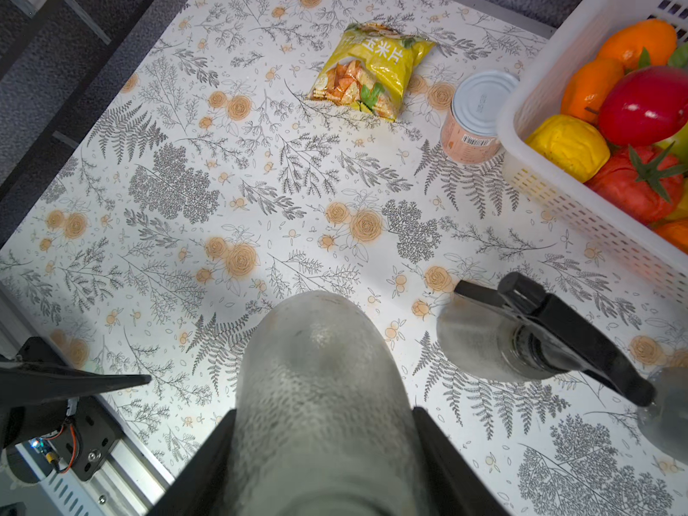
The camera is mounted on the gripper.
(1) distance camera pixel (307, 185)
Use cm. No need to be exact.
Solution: 39 cm
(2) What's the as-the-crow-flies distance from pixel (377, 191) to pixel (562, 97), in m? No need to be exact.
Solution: 0.23 m
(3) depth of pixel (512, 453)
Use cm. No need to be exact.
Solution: 32 cm
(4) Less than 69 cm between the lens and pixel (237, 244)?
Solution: Yes
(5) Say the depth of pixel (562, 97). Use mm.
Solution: 358 mm
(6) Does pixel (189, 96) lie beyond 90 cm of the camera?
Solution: No
